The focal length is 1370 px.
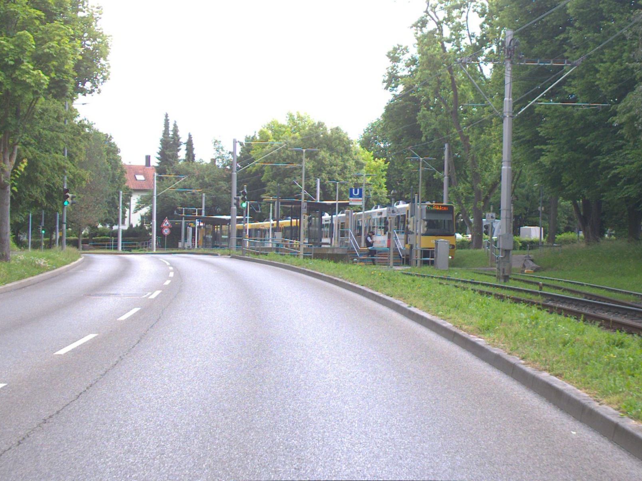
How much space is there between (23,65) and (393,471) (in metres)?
28.1

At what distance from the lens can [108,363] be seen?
14888 mm

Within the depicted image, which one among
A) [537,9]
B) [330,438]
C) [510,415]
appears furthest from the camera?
[537,9]

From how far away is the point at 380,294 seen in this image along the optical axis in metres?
27.3

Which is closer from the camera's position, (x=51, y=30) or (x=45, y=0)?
(x=51, y=30)

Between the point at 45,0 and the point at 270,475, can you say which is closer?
the point at 270,475

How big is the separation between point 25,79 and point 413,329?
20.3 m

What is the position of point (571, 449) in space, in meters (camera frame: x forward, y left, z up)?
(9.11, -1.66, -1.38)

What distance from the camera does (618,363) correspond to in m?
12.6

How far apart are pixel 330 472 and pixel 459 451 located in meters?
1.12

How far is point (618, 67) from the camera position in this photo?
53209 millimetres

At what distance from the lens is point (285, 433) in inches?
389

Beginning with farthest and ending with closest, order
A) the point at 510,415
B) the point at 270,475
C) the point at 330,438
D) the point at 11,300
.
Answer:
the point at 11,300, the point at 510,415, the point at 330,438, the point at 270,475

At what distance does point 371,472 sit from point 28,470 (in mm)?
2084

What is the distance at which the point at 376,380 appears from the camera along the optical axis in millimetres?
13094

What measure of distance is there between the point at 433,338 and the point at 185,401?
6.65 m

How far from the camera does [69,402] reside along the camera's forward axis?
38.1 feet

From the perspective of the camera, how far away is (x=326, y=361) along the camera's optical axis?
1490 centimetres

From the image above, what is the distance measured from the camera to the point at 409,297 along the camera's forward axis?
24.9 meters

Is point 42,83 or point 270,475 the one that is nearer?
point 270,475

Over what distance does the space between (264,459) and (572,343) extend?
6.56 metres

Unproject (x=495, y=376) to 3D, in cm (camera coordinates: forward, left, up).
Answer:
(1337, -170, -131)

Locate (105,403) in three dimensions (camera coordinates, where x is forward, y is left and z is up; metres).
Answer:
(11.50, 1.80, -1.35)
